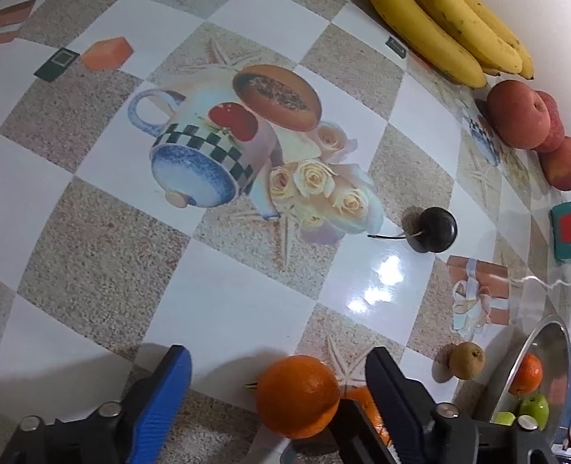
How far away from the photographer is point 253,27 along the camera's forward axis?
0.16 m

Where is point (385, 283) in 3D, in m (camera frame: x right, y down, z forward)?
(0.056, 0.028, 0.159)

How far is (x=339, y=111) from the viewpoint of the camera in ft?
0.55

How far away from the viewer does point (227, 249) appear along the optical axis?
13.3 centimetres

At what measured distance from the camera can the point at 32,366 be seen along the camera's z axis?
0.293ft

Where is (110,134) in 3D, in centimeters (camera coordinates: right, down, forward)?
(-8.4, -5.0, 12.3)

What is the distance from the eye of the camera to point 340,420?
0.11m

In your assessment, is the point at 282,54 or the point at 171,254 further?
the point at 282,54

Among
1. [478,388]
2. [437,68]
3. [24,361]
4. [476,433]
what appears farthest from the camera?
[437,68]

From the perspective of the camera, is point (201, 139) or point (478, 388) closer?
point (201, 139)

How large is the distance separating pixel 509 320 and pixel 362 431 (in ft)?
0.64

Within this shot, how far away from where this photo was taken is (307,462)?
4.91 inches

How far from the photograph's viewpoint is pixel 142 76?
133 millimetres

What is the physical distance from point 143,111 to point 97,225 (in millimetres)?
61

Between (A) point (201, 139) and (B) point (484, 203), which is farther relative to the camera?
(B) point (484, 203)

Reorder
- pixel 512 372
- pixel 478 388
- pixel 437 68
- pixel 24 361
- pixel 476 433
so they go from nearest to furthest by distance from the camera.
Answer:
pixel 476 433, pixel 24 361, pixel 512 372, pixel 478 388, pixel 437 68

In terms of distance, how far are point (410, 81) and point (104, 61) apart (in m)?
0.21

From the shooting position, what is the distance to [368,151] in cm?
17.1

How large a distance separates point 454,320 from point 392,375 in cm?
11.7

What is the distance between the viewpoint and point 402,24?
0.20m

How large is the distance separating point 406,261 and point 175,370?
0.14 m

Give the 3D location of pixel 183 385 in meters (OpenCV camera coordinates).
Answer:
(-0.038, 0.055, 0.095)

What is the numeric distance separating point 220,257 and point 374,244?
0.08 meters
